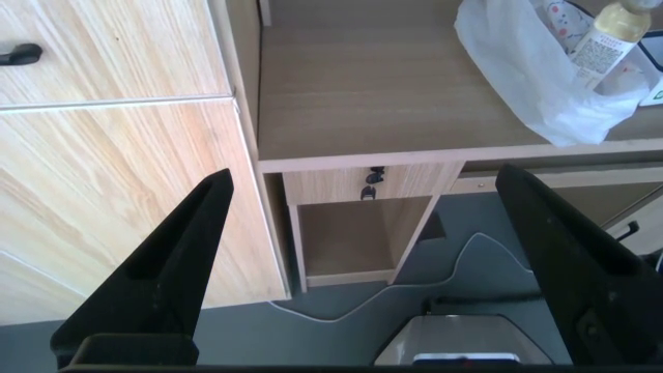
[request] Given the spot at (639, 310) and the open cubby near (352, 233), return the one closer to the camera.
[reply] the spot at (639, 310)
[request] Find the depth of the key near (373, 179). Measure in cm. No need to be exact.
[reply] 53 centimetres
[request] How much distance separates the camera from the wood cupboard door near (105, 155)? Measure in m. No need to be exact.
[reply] 0.44 metres
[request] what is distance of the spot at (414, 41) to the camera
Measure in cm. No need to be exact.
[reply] 64 centimetres
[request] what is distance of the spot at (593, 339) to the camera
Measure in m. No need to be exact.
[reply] 0.08 metres
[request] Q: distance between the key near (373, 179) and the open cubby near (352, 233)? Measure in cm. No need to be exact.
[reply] 55 centimetres
